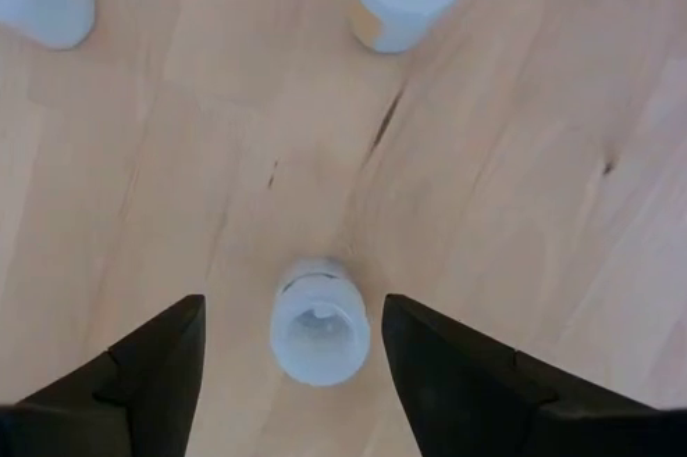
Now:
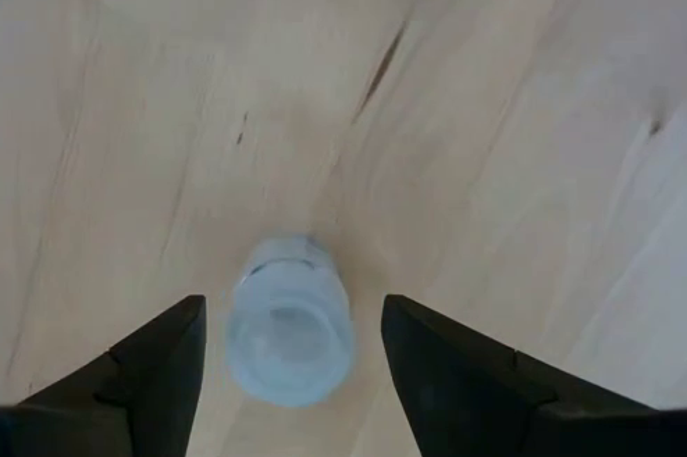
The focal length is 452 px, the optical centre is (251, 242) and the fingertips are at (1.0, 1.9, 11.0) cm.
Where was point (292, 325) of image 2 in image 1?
[320, 321]
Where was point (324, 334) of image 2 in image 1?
[345, 330]
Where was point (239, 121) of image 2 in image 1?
[271, 167]
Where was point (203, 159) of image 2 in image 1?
[241, 196]
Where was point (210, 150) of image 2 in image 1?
[247, 190]
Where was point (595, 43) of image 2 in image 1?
[556, 104]
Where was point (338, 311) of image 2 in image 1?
[356, 313]
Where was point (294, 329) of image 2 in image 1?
[321, 325]
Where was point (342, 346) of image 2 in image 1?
[360, 340]
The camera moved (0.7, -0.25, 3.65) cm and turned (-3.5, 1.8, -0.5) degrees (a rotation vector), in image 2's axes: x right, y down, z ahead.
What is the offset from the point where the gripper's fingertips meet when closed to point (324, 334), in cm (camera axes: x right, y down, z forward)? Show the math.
In image 1: (345, 330)
Lens distortion: small
Without the rotation = (345, 330) rotated by (3.5, -1.8, 0.5) degrees = (329, 302)
Shift in y = 302 − 334 = -32 px
Pixels from centre = 302 − 242 = 60 px
Depth = (focal length × move down − pixels from centre × move ahead) ÷ shift = (452 × (-0.25) − 60 × 3.65) ÷ (-32) = (-113 − 219) ÷ (-32) = -332 ÷ (-32) = 10.4 cm
Right of the camera = (x − centre x) × depth ÷ focal length = (324 − 251) × 10.4 ÷ 452 = 1.7 cm
Down from the camera = (y − centre y) × depth ÷ focal length = (334 − 242) × 10.4 ÷ 452 = 2.1 cm
Offset = (right, down, depth) − fingertips = (1.7, 2.1, 10.4) − (1.0, 1.9, 11.0) = (0.7, 0.2, -0.6) cm
Would closing now pinch that exact spot? yes
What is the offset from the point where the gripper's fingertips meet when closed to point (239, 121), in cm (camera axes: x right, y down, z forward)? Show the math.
In image 1: (271, 167)
Lens distortion: small
Without the rotation = (271, 167) rotated by (3.5, -1.8, 0.5) degrees = (258, 139)
Shift in x = 258 − 239 = 19 px
Pixels from centre = 258 − 251 = 7 px
Depth = (focal length × move right − pixels from centre × move ahead) ÷ shift = (452 × 0.7 − 7 × 3.65) ÷ 19 = (316.4 − 25.55) ÷ 19 = 290.85 ÷ 19 = 15.3 cm
Right of the camera = (x − centre x) × depth ÷ focal length = (239 − 251) × 15.3 ÷ 452 = -0.4 cm
Down from the camera = (y − centre y) × depth ÷ focal length = (121 − 242) × 15.3 ÷ 452 = -4.1 cm
Offset = (right, down, depth) − fingertips = (-0.4, -4.1, 15.3) − (1.0, 1.9, 11.0) = (-1.4, -6.0, 4.3) cm
Would closing now pinch that exact spot? no
